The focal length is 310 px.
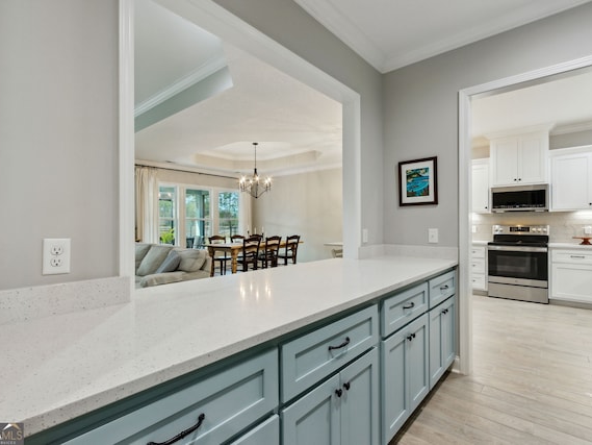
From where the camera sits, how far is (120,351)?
2.32ft

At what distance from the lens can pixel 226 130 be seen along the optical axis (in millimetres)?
4271

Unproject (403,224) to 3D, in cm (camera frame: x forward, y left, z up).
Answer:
(272, -94, -2)

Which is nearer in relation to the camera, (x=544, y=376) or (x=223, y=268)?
(x=544, y=376)

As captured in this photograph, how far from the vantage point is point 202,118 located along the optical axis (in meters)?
3.70

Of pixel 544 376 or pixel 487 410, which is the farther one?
pixel 544 376

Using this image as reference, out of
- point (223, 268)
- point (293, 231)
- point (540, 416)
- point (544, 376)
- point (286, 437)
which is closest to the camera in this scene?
point (286, 437)

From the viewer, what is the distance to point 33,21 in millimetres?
953

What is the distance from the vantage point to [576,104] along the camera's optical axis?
3886 mm

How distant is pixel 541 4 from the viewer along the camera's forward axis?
205 centimetres

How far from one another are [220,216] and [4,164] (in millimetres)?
7040

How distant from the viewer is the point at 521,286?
4.66m

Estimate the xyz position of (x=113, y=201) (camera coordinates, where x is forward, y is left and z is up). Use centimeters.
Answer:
(112, 67, 8)

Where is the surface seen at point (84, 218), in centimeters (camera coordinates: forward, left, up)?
(105, 73, 1)

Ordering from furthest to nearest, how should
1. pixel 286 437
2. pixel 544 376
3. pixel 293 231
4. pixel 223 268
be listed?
pixel 293 231, pixel 223 268, pixel 544 376, pixel 286 437

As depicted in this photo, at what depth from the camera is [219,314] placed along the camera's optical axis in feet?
3.29

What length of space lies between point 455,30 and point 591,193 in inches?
145

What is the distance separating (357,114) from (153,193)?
16.8ft

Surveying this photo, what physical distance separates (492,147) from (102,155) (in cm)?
563

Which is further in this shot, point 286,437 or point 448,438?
point 448,438

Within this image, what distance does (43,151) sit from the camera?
96cm

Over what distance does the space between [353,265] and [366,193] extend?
73 cm

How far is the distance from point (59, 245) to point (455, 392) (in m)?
2.49
